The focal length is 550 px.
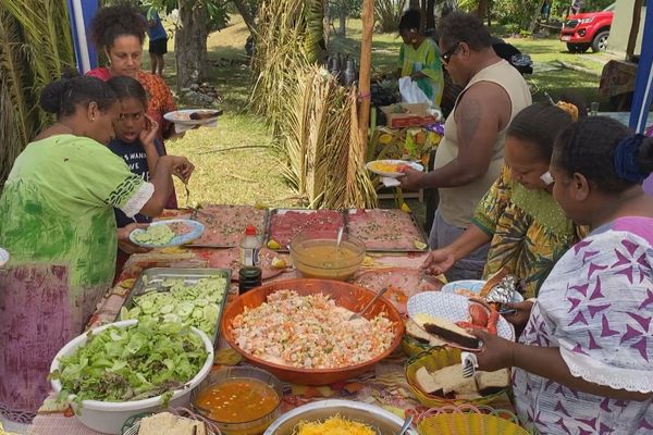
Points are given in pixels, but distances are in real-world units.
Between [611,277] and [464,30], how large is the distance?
2.24 metres

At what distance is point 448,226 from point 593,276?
2.16 meters

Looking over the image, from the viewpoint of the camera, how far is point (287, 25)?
7672 millimetres

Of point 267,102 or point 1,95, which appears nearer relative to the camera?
point 1,95

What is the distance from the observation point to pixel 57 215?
7.98ft

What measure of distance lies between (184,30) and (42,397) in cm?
965

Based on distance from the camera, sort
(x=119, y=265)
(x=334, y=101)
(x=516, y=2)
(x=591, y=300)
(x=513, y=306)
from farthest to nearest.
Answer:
(x=516, y=2)
(x=334, y=101)
(x=119, y=265)
(x=513, y=306)
(x=591, y=300)

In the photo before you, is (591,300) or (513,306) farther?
(513,306)

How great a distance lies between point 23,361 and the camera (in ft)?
8.32

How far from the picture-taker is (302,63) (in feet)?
24.2

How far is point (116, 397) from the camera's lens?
5.46ft

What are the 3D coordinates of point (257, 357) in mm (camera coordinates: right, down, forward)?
(-243, 491, 1949)

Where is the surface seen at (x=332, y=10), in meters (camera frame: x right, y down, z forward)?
(0.17, -6.01, 16.08)

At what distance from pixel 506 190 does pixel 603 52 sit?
1710cm

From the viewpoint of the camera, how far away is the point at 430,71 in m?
7.14

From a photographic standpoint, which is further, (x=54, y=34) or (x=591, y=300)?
(x=54, y=34)

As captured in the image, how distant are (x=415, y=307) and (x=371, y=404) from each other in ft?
1.40

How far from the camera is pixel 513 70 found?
322cm

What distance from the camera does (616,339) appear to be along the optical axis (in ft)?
4.47

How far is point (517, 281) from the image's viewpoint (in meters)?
2.45

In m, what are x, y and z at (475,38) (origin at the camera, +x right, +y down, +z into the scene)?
(0.86, -1.04, 3.22)

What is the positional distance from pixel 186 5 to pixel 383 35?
10979 millimetres

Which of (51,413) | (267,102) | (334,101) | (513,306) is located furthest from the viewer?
(267,102)
